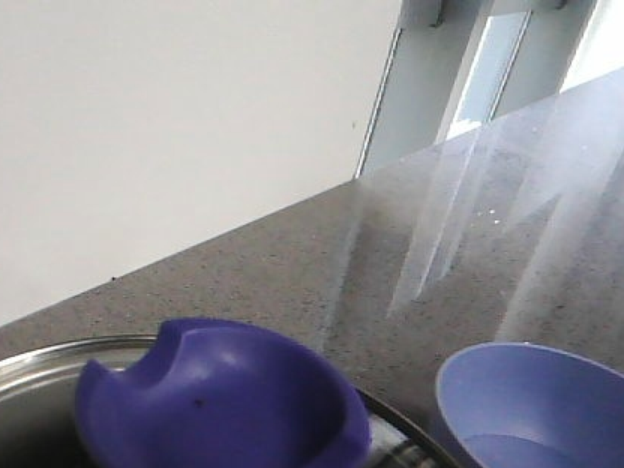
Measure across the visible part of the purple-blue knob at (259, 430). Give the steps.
Real size ≈ 5.9 cm
Edge pixels: (77, 391), (365, 453)
Size in the image = √((365 - 77)² + (453 - 391)²) = 295 px
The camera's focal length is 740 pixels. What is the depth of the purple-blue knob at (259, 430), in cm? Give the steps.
Distance = focal length · real size / size in the image = 740 · 5.9 / 295 = 14.8 cm
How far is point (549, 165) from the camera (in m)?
0.941
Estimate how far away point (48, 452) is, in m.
0.195
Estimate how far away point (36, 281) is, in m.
0.476
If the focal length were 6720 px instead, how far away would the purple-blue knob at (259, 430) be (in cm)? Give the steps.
Distance = focal length · real size / size in the image = 6720 · 5.9 / 295 = 134.4 cm
